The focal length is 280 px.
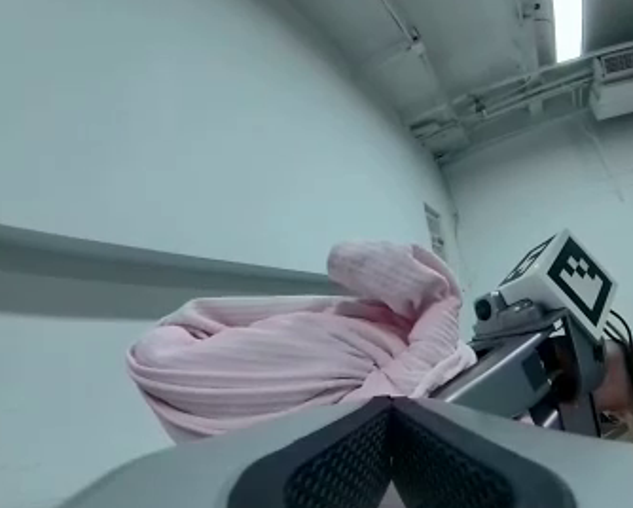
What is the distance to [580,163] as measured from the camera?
1795 mm

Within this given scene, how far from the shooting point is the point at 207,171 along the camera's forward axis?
0.843 m

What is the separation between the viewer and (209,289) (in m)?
0.915

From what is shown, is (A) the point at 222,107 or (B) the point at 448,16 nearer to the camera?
(A) the point at 222,107

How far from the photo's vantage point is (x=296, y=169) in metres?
1.133

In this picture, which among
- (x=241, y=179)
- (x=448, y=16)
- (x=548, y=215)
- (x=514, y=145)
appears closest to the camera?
(x=241, y=179)

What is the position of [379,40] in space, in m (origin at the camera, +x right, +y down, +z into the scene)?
(0.352, -1.407, 1.612)

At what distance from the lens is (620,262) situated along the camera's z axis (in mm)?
1517

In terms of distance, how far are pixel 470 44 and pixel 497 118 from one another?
924mm

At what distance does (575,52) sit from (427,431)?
2266 mm

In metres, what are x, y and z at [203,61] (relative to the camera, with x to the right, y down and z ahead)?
(-0.415, -0.656, 0.901)

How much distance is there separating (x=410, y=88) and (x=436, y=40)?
0.407 meters

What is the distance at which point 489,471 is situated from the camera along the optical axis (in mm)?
53

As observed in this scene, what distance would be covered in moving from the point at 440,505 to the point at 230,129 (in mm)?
1052

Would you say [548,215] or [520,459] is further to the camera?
[548,215]

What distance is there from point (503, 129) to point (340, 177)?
205.3cm

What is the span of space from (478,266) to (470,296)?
0.966 ft

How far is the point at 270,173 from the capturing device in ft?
3.371

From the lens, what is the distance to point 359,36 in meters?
1.597

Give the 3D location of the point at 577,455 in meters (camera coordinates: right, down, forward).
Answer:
(0.065, 0.054, 0.046)

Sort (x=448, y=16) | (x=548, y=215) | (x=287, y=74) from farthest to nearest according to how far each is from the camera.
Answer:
(x=548, y=215)
(x=448, y=16)
(x=287, y=74)

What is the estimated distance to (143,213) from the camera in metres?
0.681

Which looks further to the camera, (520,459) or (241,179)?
(241,179)
